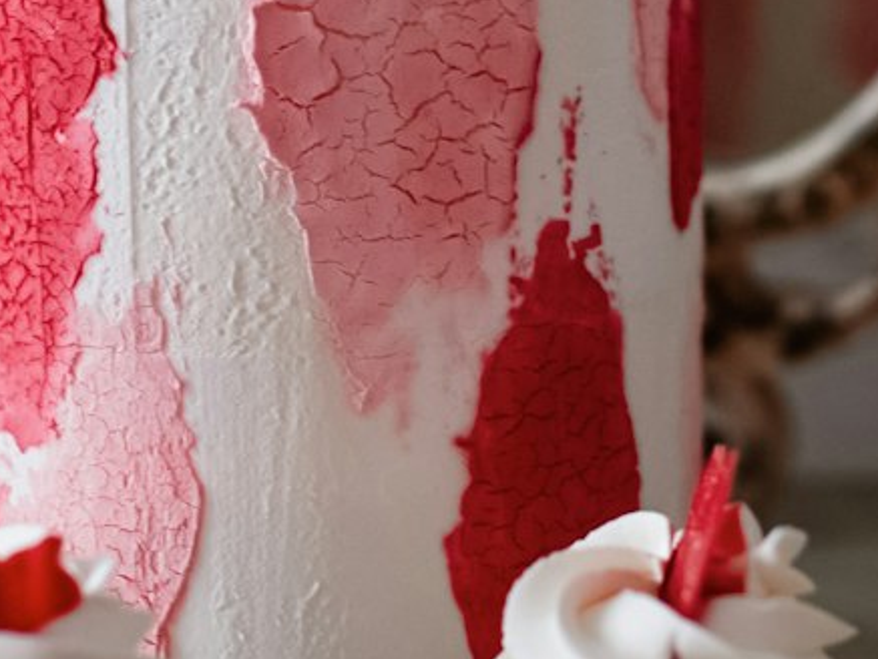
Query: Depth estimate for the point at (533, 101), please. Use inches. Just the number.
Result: 33.1
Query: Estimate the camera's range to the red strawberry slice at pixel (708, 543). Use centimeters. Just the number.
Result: 80.3
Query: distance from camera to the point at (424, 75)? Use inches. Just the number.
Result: 32.6
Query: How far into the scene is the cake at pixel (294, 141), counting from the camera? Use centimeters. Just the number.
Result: 82.5
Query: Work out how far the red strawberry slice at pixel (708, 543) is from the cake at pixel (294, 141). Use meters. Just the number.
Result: 0.105
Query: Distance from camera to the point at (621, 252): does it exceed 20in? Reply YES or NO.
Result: YES
